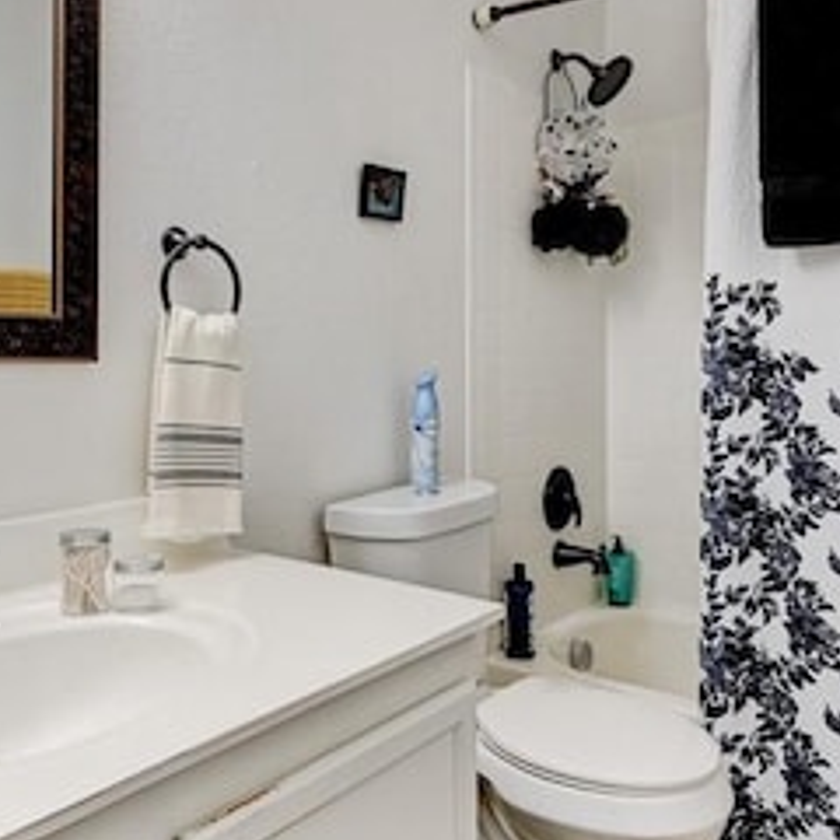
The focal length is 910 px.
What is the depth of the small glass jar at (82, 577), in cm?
114.8
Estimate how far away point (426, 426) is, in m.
1.758
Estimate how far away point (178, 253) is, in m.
1.396
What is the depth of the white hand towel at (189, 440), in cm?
132.8
